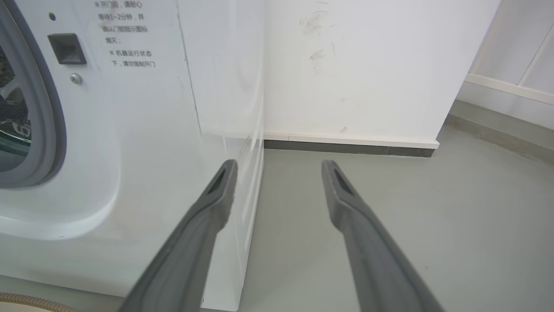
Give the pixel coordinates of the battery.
I don't see the battery anywhere in the frame.
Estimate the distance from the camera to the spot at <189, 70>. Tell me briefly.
It's roughly 14.4 centimetres from the lens.
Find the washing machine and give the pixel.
<142, 151>
